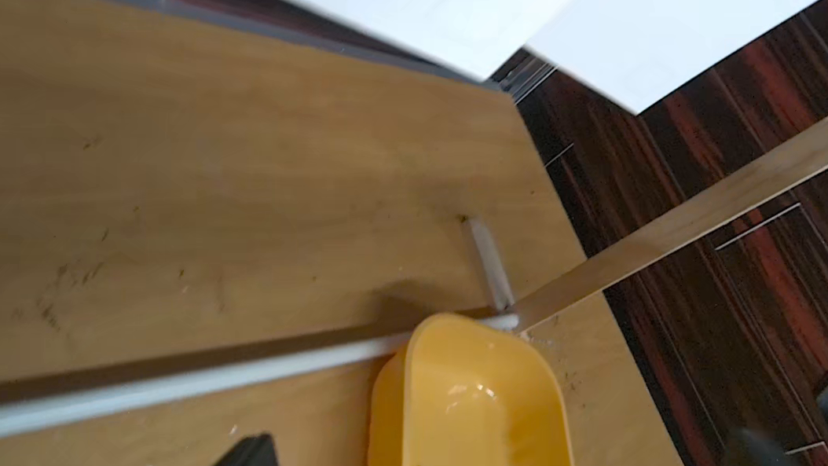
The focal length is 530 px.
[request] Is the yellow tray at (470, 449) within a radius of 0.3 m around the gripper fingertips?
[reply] No.
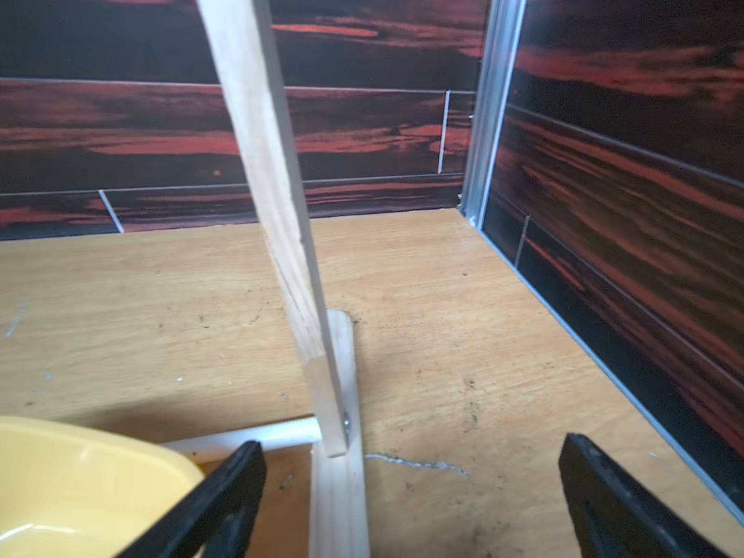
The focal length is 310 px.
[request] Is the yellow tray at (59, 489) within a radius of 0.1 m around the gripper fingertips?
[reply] No.
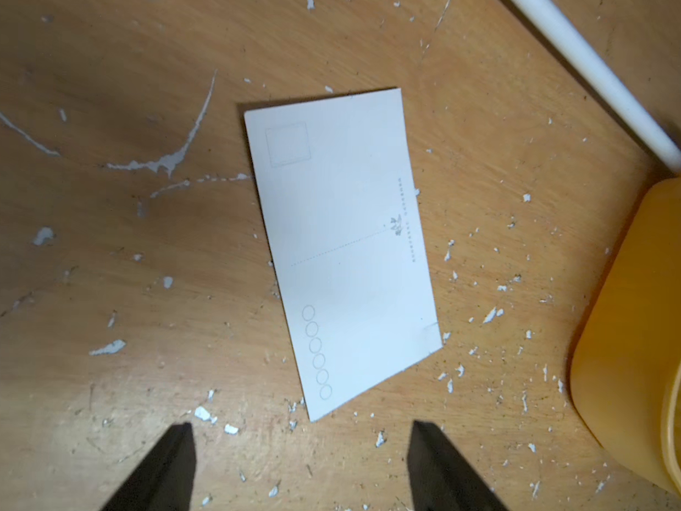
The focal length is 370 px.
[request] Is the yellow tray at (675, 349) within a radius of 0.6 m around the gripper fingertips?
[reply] Yes.
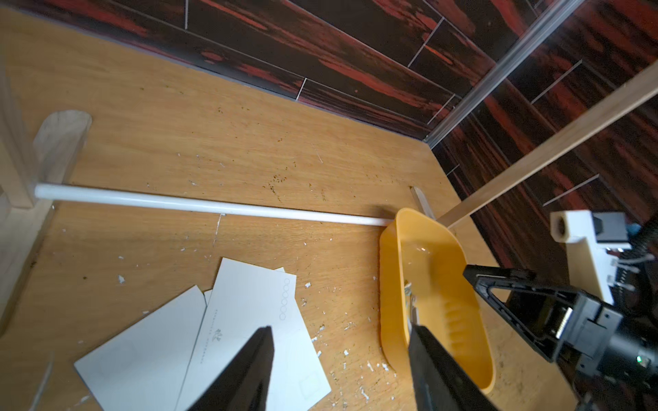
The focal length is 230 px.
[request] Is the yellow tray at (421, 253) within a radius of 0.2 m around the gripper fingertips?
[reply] No.
